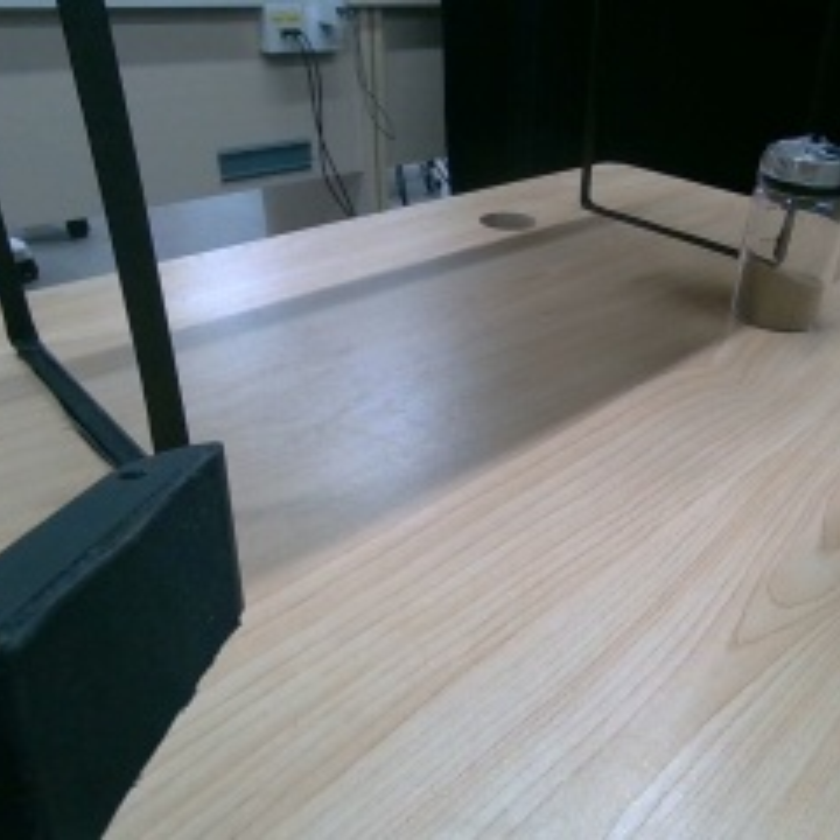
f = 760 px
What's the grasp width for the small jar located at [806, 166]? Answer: 59 mm
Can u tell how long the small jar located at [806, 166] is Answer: 119 mm
